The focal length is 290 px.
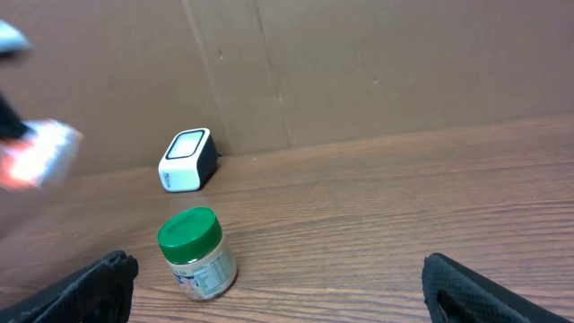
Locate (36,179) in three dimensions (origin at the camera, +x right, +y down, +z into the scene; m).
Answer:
(-0.252, 0.020, 0.292)

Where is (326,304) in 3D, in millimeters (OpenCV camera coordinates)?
(41, 142, 286)

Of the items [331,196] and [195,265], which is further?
[331,196]

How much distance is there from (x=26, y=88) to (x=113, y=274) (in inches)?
37.53

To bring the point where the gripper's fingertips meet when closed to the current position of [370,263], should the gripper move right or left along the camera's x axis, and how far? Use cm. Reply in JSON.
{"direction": "right", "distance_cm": 9.5}

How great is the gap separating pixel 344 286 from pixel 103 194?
61.6 cm

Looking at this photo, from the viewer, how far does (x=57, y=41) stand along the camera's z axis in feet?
2.20

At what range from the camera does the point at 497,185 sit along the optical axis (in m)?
0.38

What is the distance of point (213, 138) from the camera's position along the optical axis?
27.43 inches

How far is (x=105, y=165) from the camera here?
0.82 m

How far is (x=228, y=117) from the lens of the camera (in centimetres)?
66.3

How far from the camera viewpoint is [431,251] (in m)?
0.31

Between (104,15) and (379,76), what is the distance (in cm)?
58.8

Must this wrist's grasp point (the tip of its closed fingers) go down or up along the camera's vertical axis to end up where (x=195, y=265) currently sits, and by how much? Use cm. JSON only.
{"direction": "down", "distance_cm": 7.3}

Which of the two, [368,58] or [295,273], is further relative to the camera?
[368,58]

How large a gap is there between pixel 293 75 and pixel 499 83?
1.232 feet

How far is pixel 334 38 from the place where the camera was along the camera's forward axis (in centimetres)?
54.0

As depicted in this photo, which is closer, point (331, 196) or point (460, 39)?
point (331, 196)

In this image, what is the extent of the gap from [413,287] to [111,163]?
82.0 centimetres

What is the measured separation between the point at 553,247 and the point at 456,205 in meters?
0.10

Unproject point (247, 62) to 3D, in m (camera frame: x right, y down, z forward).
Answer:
(-0.076, -0.200, 0.594)

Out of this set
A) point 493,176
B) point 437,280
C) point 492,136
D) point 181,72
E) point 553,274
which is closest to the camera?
point 437,280

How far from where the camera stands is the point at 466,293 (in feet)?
0.24

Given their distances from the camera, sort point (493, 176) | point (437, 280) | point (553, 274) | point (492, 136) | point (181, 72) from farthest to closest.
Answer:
point (181, 72)
point (492, 136)
point (493, 176)
point (553, 274)
point (437, 280)

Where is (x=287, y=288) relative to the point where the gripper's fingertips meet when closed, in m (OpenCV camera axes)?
(0.004, 0.104, 0.220)

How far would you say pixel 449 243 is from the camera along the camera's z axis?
31.7 cm

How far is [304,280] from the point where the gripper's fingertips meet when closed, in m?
0.25
